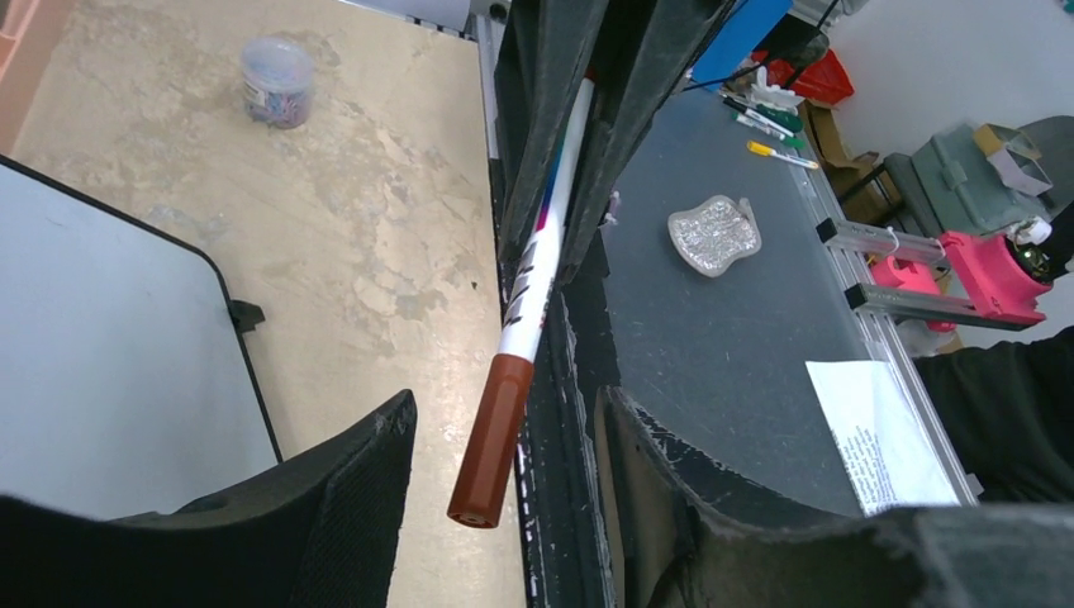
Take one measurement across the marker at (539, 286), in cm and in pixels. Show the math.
Real span ≈ 10.6 cm
Edge pixels: (469, 526), (586, 126)
Span in pixels = √((586 − 469)² + (526 − 126)²) = 417 px
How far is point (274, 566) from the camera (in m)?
0.065
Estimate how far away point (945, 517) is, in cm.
3.3
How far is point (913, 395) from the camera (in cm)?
70.8
